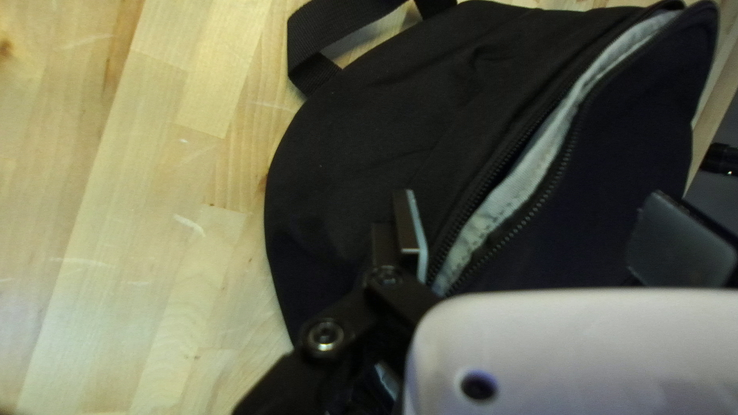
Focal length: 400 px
Input: closer one? point (70, 203) / point (674, 204)
Output: Point (674, 204)
Input: closer one? point (584, 329) / point (338, 120)
Output: Point (584, 329)
Input: How far off is point (584, 329) from point (338, 120)?
Output: About 0.170 meters
Input: Depth to point (321, 138), please.
Output: About 0.220 meters
Input: camera to point (128, 305) distance pls
Output: About 0.231 meters
Input: Is point (104, 384) less than 0.54 meters from the camera?
Output: Yes
